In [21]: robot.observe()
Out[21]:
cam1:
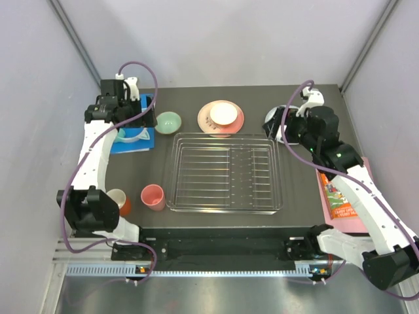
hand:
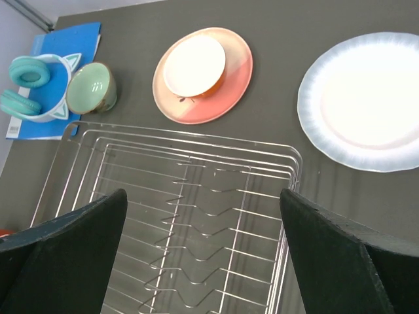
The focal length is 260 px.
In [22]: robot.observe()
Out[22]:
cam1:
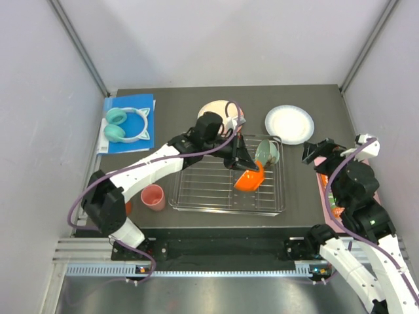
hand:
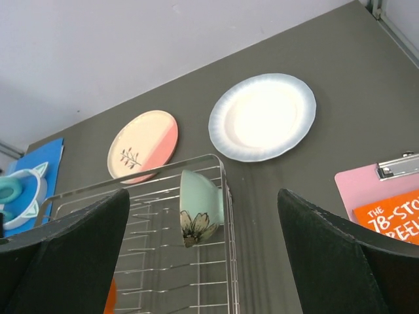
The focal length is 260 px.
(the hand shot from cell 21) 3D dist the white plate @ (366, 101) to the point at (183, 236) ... 35.7 centimetres.
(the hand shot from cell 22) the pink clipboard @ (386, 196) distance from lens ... 37.1 centimetres.
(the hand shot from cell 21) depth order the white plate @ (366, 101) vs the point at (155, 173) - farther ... The point at (155, 173).
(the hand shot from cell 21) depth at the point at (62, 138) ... 60.1 centimetres.
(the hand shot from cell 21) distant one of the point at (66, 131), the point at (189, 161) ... The point at (66, 131).
